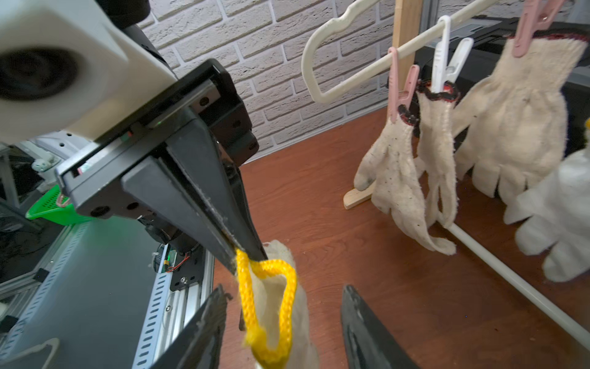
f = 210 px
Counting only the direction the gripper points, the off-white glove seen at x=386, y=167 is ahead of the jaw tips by 0.216 metres.
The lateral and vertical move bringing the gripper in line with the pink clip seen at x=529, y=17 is 0.238 metres to the right and 0.131 metres up.
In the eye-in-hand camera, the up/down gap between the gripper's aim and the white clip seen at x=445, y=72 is 0.086 metres up.
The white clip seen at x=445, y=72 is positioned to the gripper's right.
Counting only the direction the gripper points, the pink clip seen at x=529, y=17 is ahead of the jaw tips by 0.187 metres.
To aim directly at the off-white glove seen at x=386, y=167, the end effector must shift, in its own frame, down.
